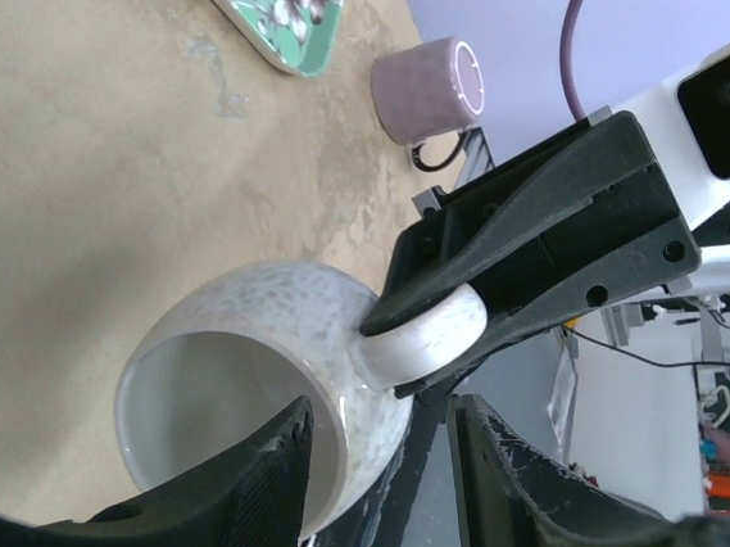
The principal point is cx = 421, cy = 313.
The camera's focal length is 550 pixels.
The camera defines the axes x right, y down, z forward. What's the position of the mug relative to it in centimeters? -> (-6.9, 2.0, 18.8)
